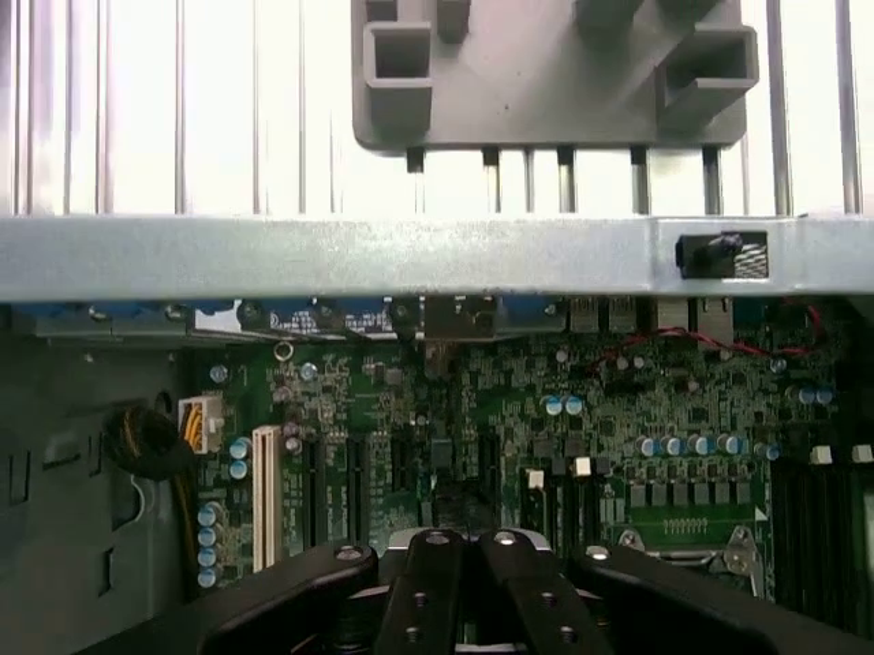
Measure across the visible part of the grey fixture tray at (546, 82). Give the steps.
Real size ≈ 19.5 cm
Opposite edges: (353, 78), (758, 78)
Size in the image = 758 - 353 = 405 px
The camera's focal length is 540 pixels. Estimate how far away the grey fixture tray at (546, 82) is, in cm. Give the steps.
Distance from the camera = focal length · real size / size in the image = 540 · 19.5 / 405 = 26.0 cm
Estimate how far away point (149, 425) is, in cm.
20.1
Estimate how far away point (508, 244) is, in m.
0.107
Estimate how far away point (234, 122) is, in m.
0.278
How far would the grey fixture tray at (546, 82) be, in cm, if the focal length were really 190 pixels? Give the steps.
Distance from the camera = focal length · real size / size in the image = 190 · 19.5 / 405 = 9.1 cm
